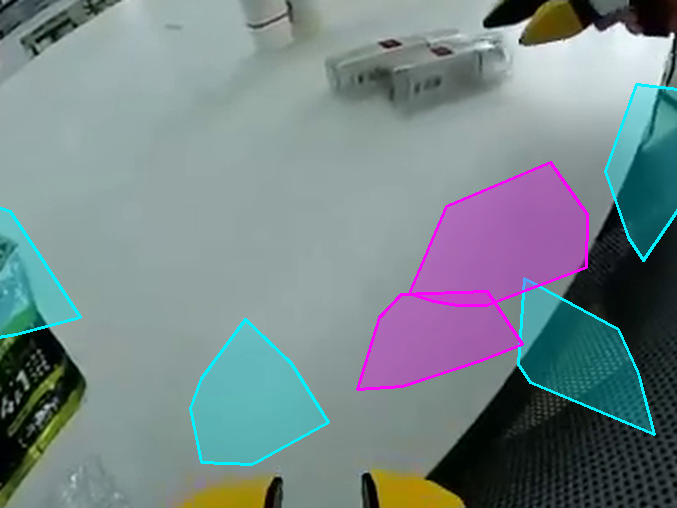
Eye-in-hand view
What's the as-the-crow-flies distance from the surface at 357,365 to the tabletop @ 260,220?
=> 9.7 centimeters
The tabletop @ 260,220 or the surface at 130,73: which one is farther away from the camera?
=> the surface at 130,73
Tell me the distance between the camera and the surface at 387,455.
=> 13.2 centimeters
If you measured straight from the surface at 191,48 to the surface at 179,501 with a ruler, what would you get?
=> 44.0 centimeters
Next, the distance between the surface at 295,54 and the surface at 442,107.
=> 15.6 centimeters
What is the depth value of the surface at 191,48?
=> 38.3 centimeters
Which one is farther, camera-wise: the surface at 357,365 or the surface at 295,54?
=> the surface at 295,54
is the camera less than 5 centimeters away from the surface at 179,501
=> no
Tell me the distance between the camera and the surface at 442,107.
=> 25.3 centimeters
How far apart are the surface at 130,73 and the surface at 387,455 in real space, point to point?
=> 46.8 centimeters
